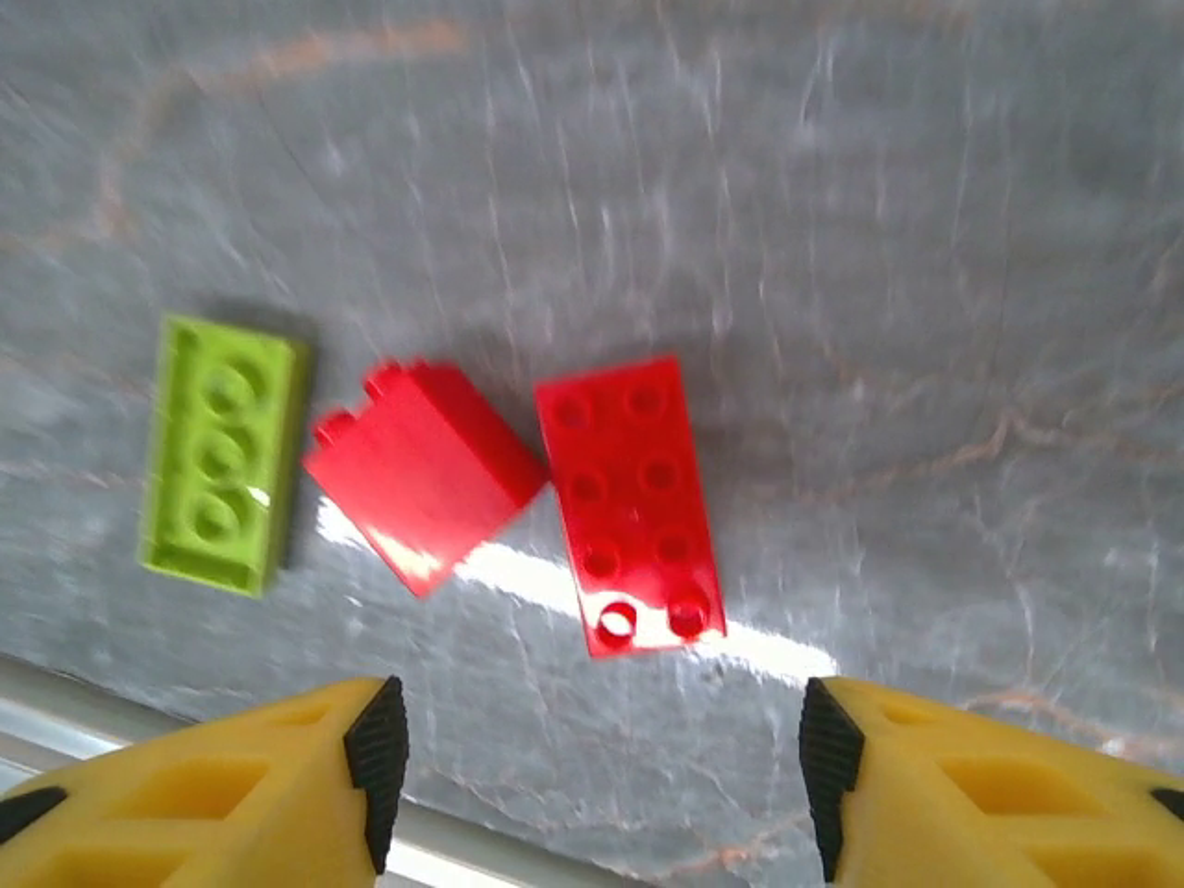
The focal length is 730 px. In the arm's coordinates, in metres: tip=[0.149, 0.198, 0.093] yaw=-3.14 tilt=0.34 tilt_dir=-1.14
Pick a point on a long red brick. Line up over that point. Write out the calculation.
Long red brick: at (629, 504)
Going straight down, the gripper lands at: (646, 556)
Gap right in the picture ≈ -0.004 m
Gap up in the picture ≈ 0.012 m
Picture right, in the arm's axes = (cos(yaw), sin(yaw)) = (cos(-3.14), sin(-3.14)) = (-1.000, -0.002)
Picture up, in the arm's axes = (-sin(yaw), cos(yaw)) = (0.002, -1.000)
Move = gap right × picture right + gap up × picture up = -0.004 × (-1.000, -0.002) + 0.012 × (0.002, -1.000) = (0.004, -0.012) m
New position = tip + move = (0.149, 0.198) + (0.004, -0.012) = (0.153, 0.186) m
Distance to move = √(0.004² + (-0.012)²) = 0.013 m
Lined up already (within 0.02 m)? 0.013 < 0.02, so yes
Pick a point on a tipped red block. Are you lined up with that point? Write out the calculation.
Tipped red block: at (426, 472)
Going straight down, the gripper lands at: (646, 556)
Gap right in the picture ≈ -0.045 m
Gap up in the picture ≈ 0.020 m
Picture right, in the arm's axes = (cos(yaw), sin(yaw)) = (cos(-3.14), sin(-3.14)) = (-1.000, -0.002)
Picture up, in the arm's axes = (-sin(yaw), cos(yaw)) = (0.002, -1.000)
Move = gap right × picture right + gap up × picture up = -0.045 × (-1.000, -0.002) + 0.020 × (0.002, -1.000) = (0.045, -0.020) m
New position = tip + move = (0.149, 0.198) + (0.045, -0.020) = (0.194, 0.178) m
Distance to move = √(0.045² + (-0.020)²) = 0.049 m
Lined up (within 0.02 m)? 0.049 ≥ 0.02, so no
